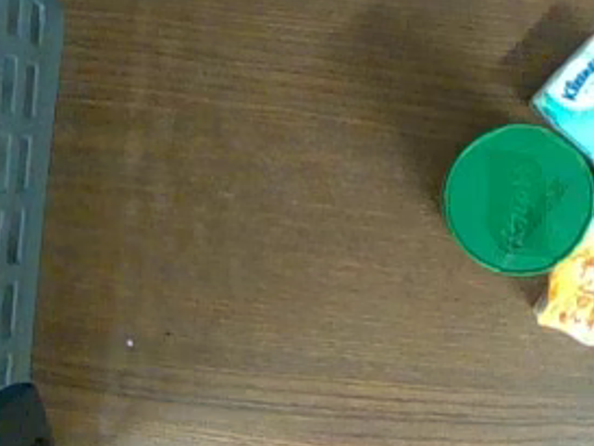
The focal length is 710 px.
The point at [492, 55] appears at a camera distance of 15 inches.
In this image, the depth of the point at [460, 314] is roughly 15 inches.
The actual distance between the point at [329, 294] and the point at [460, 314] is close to 3 inches.
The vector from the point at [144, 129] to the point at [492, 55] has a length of 8 inches.
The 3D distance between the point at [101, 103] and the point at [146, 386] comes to 6 inches.
